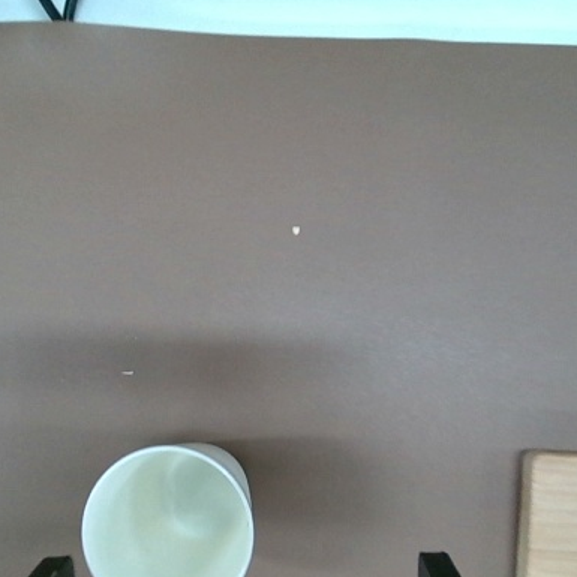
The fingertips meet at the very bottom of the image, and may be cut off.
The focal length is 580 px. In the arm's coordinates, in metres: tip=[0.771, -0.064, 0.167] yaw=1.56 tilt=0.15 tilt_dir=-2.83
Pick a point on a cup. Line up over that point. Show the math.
Cup: pixel (167, 520)
Where the gripper would land: (278, 465)
Gap right in the picture ≈ -0.064 m
Gap up in the picture ≈ -0.030 m
Picture right, in the arm's axes = (cos(yaw), sin(yaw)) = (cos(1.56), sin(1.56)) = (0.011, 1.000)
Picture up, in the arm's axes = (-sin(yaw), cos(yaw)) = (-1.000, 0.011)
Move = gap right · picture right + gap up · picture up = -0.064 · (0.011, 1.000) + (-0.030) · (-1.000, 0.011) = (0.029, -0.064) m
New position = tip + move = (0.771, -0.064) + (0.029, -0.064) = (0.800, -0.128) m
Length of the move = √(0.029² + (-0.064)²) = 0.070 m
Lined up already (within 0.02 m)? 0.070 ≥ 0.02, so no
